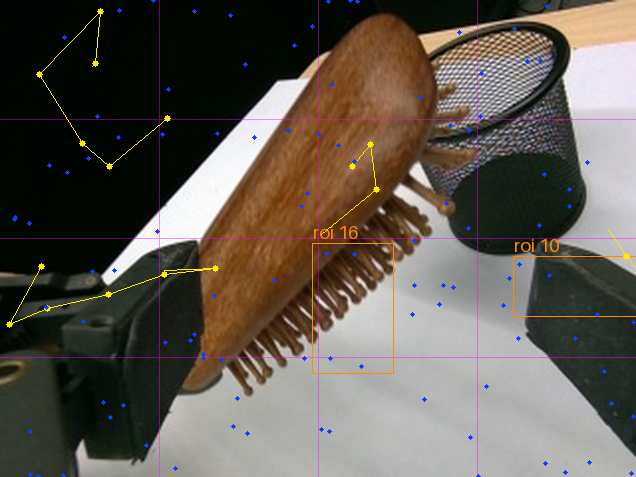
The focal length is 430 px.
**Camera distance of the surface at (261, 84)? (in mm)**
Estimated at 1525 millimetres.

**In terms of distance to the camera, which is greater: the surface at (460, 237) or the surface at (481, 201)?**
the surface at (460, 237)

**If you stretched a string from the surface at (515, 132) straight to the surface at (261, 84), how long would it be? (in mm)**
Around 1450 millimetres, point to point.

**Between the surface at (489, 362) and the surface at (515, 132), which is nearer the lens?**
That's the surface at (515, 132).

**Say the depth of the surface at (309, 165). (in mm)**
It's about 104 millimetres away.

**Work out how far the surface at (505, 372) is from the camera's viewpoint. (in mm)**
215 millimetres from the camera.

